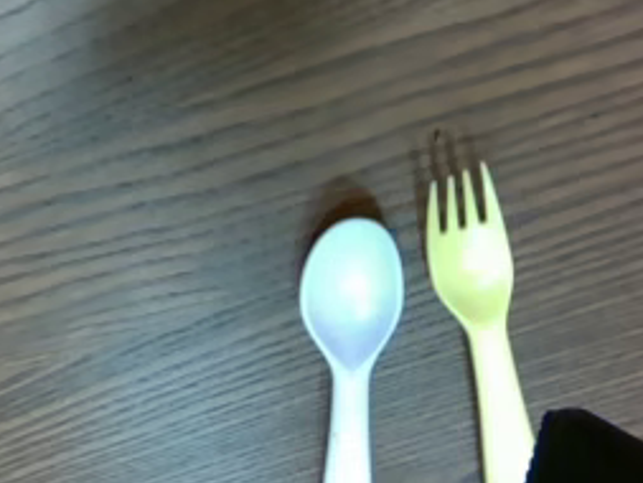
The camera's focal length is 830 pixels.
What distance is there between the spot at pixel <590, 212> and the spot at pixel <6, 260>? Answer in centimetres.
18.8 cm
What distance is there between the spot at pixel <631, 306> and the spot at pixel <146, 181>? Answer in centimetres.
16.4 cm
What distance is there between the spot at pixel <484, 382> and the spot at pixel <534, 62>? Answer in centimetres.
10.7 cm
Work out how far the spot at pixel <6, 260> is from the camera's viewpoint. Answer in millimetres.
263 mm
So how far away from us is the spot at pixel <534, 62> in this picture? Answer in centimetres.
26.1 cm
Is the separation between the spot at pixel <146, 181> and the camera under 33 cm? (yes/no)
yes
